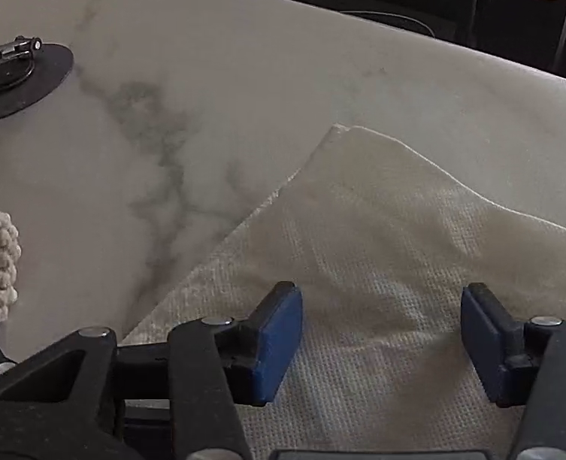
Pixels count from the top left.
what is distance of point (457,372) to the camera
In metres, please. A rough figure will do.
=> Roughly 0.14 metres.
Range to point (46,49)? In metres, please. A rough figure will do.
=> I'd say 0.33 metres.
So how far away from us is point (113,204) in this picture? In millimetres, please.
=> Roughly 224 millimetres from the viewpoint.
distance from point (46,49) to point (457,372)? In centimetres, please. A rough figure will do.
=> Roughly 32 centimetres.
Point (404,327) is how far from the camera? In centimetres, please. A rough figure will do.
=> 16 centimetres.
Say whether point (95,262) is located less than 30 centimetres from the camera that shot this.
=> yes
